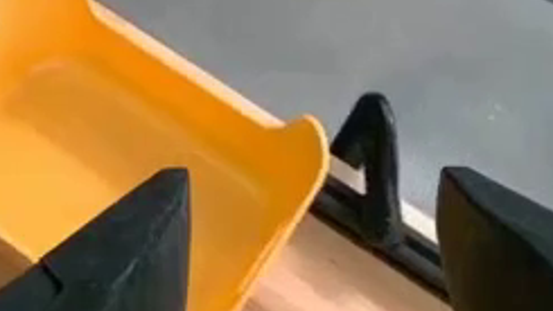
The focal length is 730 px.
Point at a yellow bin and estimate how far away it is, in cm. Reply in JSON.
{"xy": [39, 107], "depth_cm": 43.9}
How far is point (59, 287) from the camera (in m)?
0.069
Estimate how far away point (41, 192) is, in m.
0.414
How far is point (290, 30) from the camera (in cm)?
164.1
